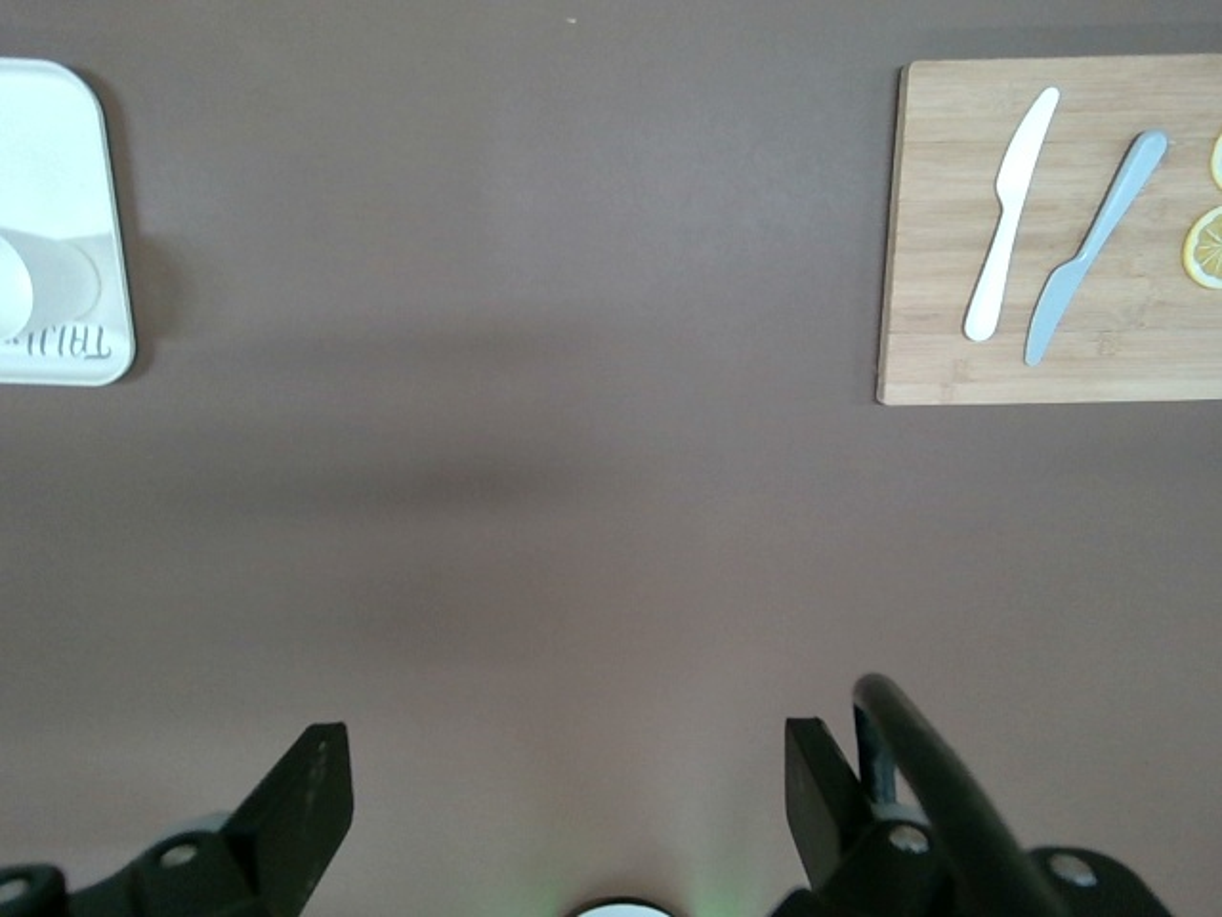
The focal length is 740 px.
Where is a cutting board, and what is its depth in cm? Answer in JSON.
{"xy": [1138, 335], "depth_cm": 55.1}
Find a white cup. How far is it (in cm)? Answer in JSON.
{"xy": [48, 277], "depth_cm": 52.8}
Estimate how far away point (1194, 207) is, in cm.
52.7
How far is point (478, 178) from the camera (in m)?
0.53
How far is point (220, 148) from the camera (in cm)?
51.9
